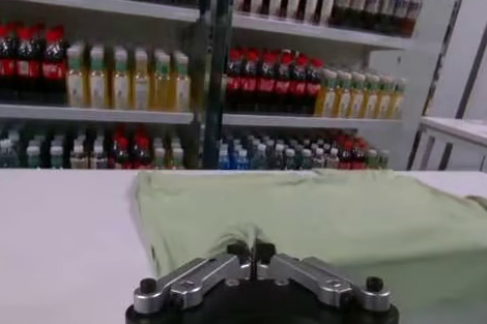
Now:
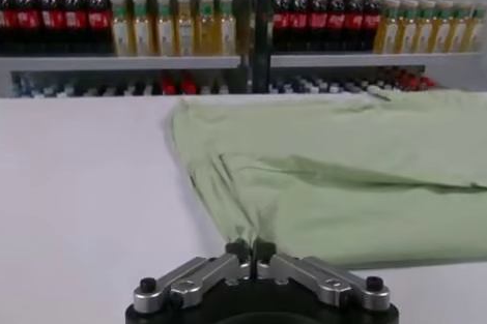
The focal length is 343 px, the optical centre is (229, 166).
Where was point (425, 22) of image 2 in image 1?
[357, 92]
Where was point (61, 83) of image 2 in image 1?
[5, 129]
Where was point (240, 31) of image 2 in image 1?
[195, 90]
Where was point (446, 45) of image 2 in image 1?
[374, 112]
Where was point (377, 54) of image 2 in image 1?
[317, 117]
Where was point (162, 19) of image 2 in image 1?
[118, 74]
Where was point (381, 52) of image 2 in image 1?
[321, 115]
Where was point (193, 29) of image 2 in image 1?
[149, 85]
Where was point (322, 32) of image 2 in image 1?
[270, 95]
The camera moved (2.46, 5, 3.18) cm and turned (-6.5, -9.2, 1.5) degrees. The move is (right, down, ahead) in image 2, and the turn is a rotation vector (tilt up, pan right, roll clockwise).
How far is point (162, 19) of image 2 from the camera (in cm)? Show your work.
In image 1: (118, 74)
Lens distortion: small
Corrected for the turn = (118, 74) rotated by (6.5, 9.2, -1.5) degrees = (171, 38)
Shift in y = 38 - 19 = 19 px
Pixels from centre = 38 - 166 = -128 px
Depth = (focal length * move down - pixels from centre * move ahead) / shift = (343 * 5 - (-128) * 3.18) / 19 = (1715 - (-407.04)) / 19 = 2122.04 / 19 = 111.7 cm
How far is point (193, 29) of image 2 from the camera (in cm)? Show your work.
In image 1: (149, 85)
Lens distortion: small
Corrected for the turn = (149, 85) rotated by (6.5, 9.2, -1.5) degrees = (201, 47)
Shift in y = 47 - 29 = 18 px
Pixels from centre = 47 - 166 = -119 px
Depth = (focal length * move down - pixels from centre * move ahead) / shift = (343 * 5 - (-119) * 3.18) / 18 = (1715 - (-378.42)) / 18 = 2093.42 / 18 = 116.3 cm
